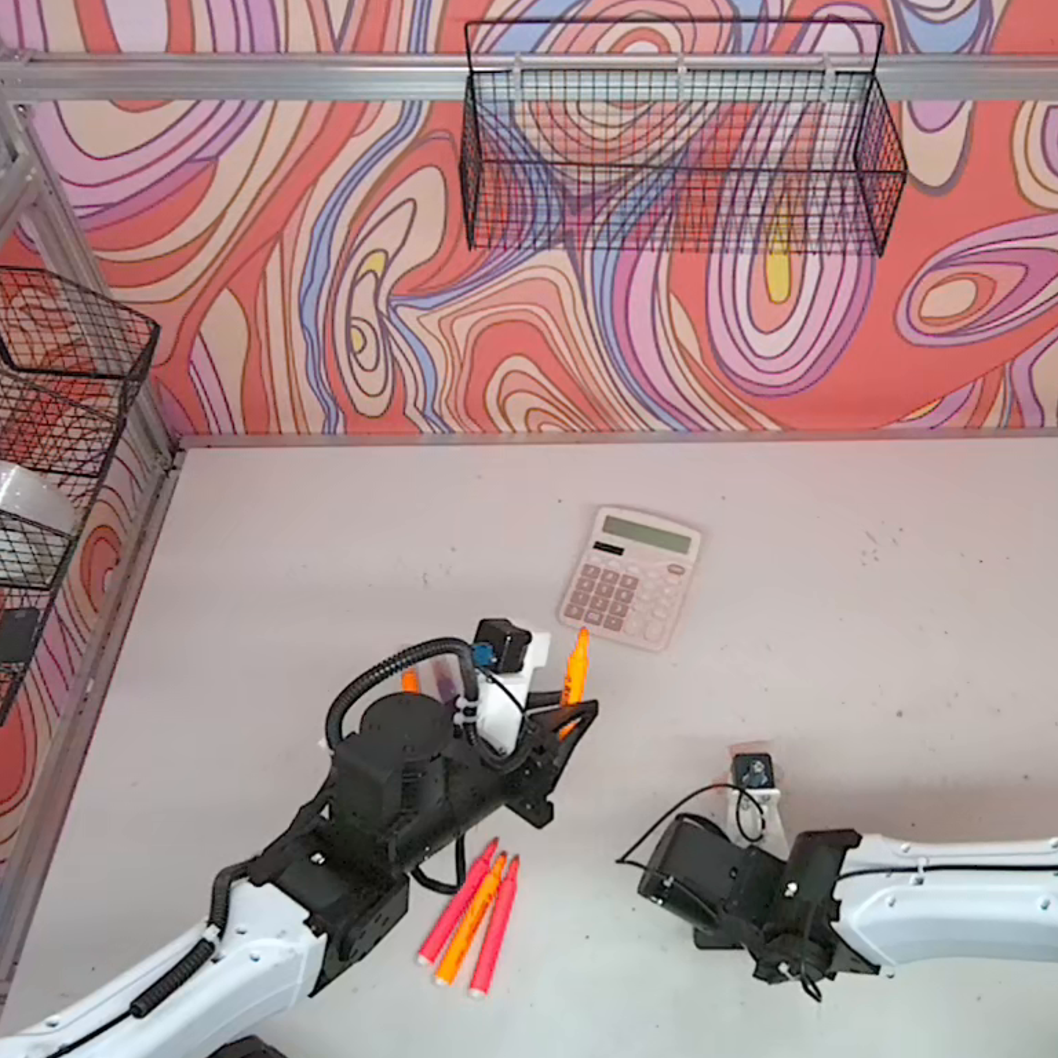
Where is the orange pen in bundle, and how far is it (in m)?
(485, 889), 0.869 m
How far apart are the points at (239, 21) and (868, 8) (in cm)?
56.8
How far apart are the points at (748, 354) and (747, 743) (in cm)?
48.1
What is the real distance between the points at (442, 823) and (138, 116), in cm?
74.1
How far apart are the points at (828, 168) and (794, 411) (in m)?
0.312
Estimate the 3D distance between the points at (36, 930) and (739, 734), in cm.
64.1
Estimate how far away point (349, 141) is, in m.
0.998
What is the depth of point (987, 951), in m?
0.551
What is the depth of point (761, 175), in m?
1.042
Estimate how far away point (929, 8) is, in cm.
91.5
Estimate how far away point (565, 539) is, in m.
1.114
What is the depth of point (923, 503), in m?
1.184
